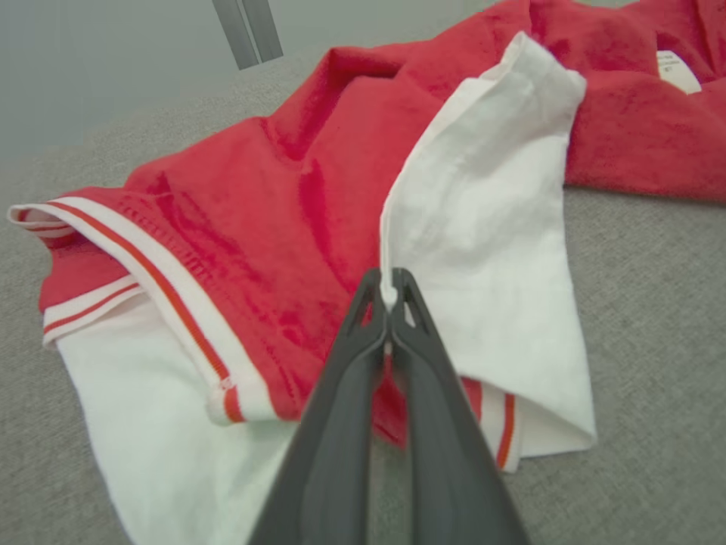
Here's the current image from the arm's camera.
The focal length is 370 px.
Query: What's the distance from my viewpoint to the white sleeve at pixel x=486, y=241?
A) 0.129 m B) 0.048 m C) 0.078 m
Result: A
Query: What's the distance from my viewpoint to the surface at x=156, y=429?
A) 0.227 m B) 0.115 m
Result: B
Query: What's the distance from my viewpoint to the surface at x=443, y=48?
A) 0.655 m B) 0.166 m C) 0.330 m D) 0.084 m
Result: B
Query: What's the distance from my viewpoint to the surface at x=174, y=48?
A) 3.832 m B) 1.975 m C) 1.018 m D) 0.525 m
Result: D
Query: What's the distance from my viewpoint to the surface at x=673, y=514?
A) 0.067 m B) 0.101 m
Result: B
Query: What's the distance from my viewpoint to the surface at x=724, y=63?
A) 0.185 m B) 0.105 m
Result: A
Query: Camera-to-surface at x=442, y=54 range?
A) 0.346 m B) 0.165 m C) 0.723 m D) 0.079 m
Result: B
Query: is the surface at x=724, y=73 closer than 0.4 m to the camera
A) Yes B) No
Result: A
